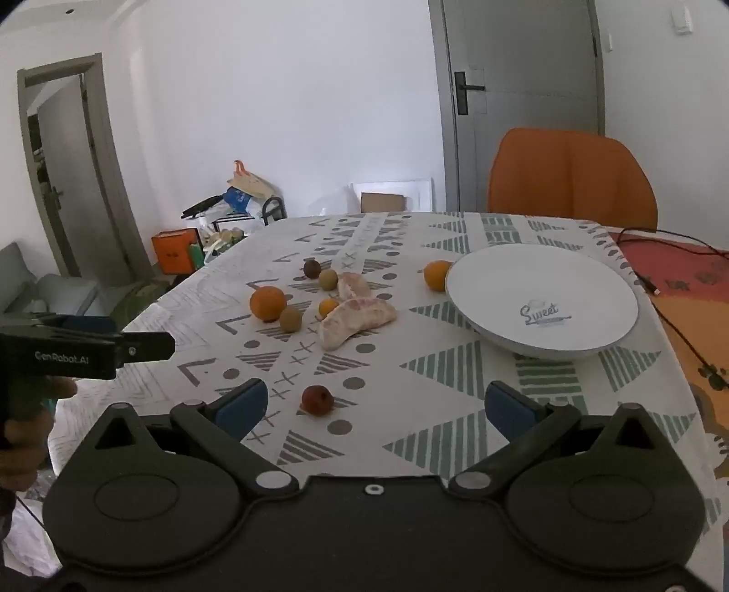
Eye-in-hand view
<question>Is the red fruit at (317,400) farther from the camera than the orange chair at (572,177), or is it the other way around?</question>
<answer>My answer is the orange chair.</answer>
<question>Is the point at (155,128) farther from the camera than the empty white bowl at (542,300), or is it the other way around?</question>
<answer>My answer is the point at (155,128).</answer>
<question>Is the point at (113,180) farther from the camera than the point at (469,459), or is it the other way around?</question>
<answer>My answer is the point at (113,180).</answer>
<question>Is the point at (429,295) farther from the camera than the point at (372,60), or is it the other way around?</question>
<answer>My answer is the point at (372,60).</answer>
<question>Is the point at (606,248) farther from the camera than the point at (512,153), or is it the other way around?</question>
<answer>My answer is the point at (512,153).</answer>
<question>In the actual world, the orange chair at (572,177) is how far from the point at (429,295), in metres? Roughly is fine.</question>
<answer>Close to 0.67 m.</answer>
